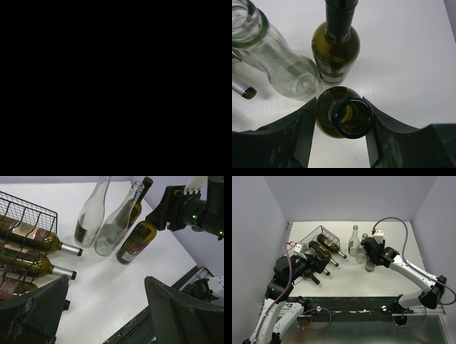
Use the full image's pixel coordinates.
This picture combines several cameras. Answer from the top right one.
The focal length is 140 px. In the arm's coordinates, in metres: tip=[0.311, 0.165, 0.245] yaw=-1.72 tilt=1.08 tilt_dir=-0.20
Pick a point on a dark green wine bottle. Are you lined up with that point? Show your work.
Dark green wine bottle: pixel (337, 118)
Going straight down, the gripper lands at: (339, 102)
Offset right in the picture ≈ -0.004 m
Offset up in the picture ≈ -0.015 m
Picture right, in the arm's axes = (cos(yaw), sin(yaw)) = (cos(-1.72), sin(-1.72)) = (-0.149, -0.989)
Picture up, in the arm's axes = (-sin(yaw), cos(yaw)) = (0.989, -0.149)
Move = offset right × picture right + offset up × picture up = -0.004 × (-0.149, -0.989) + (-0.015) × (0.989, -0.149) = (-0.014, 0.006) m
Goal = tip + move = (0.311, 0.165) + (-0.014, 0.006) = (0.297, 0.171) m
Length of the move = √((-0.014)² + 0.006²) = 0.015 m
Lined up (within 0.02 m)? 0.015 < 0.02, so yes
